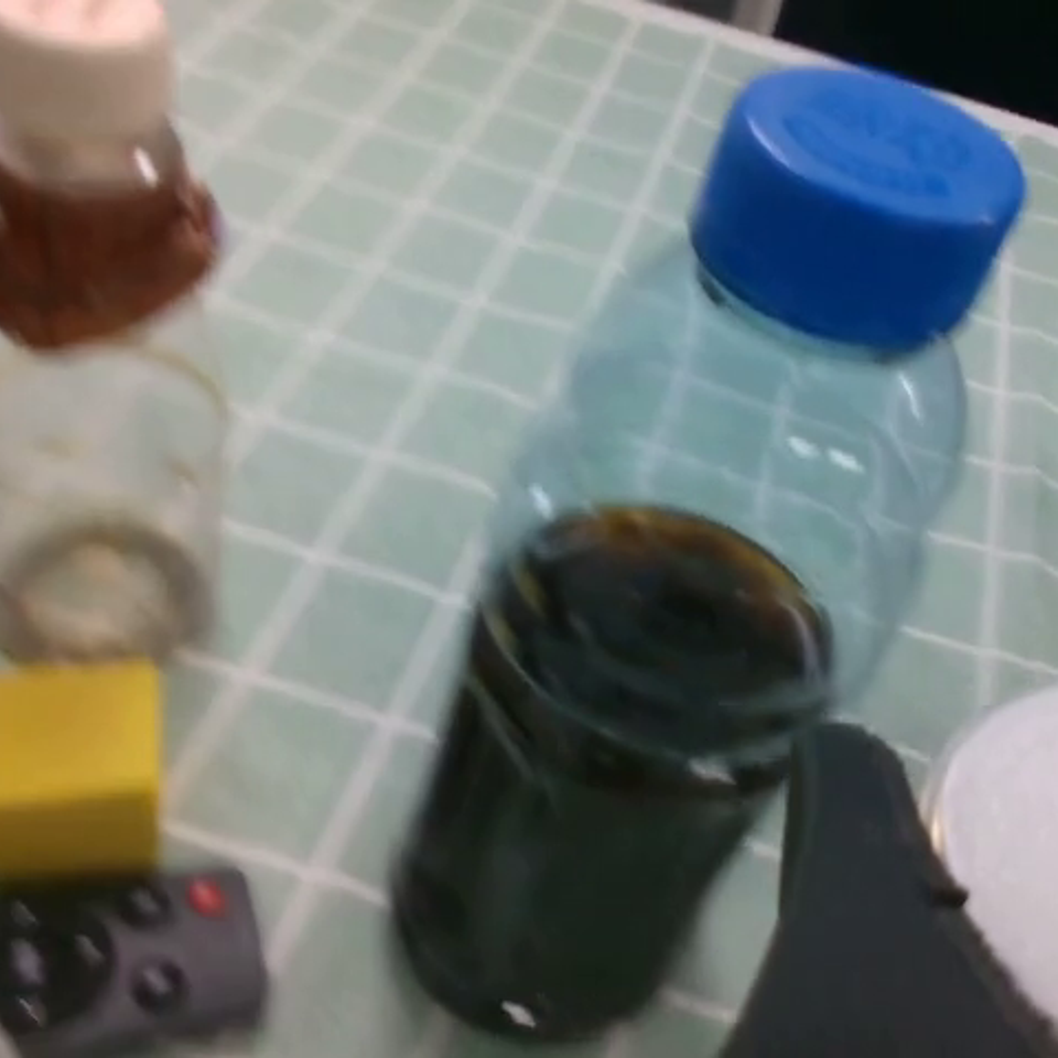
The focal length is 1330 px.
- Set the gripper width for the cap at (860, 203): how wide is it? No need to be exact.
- approximately 4 cm
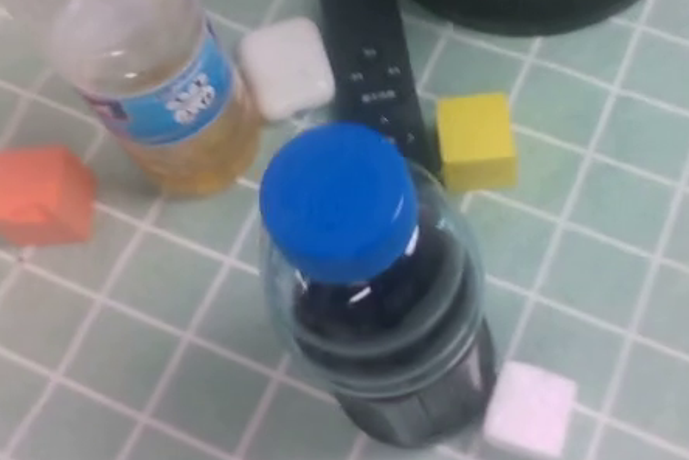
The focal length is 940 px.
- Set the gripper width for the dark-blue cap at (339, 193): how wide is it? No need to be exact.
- approximately 4 cm
